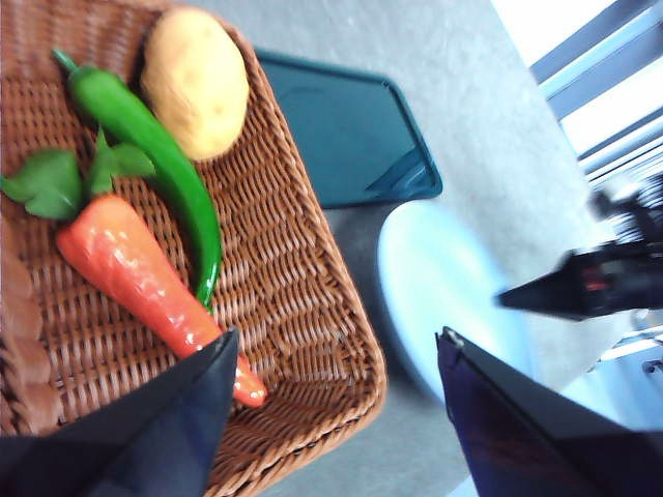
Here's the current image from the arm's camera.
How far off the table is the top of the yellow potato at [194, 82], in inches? About 3.2 inches.
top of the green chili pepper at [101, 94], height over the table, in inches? About 1.8 inches.
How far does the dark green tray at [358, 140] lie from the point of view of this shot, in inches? About 19.1 inches.
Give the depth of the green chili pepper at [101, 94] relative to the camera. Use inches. About 10.7 inches.
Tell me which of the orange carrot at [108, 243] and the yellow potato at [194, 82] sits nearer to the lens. The orange carrot.
